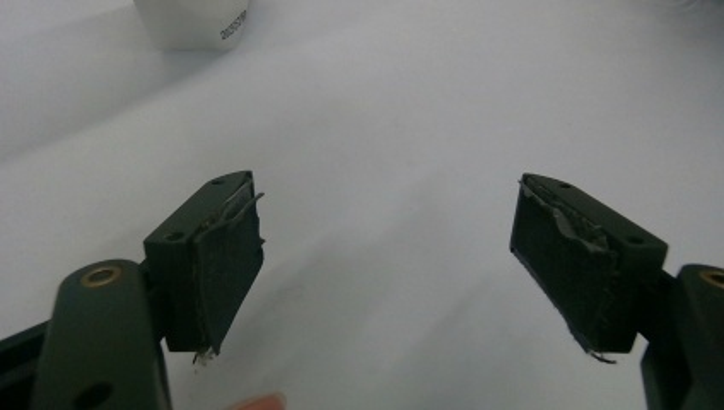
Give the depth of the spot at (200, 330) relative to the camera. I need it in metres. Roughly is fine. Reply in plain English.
Its depth is about 0.07 m.

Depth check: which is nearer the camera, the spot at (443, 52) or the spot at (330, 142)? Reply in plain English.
The spot at (330, 142) sits closer.

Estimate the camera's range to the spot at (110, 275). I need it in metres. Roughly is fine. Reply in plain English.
Its depth is about 0.07 m.

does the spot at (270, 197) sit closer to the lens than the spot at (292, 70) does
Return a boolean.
True

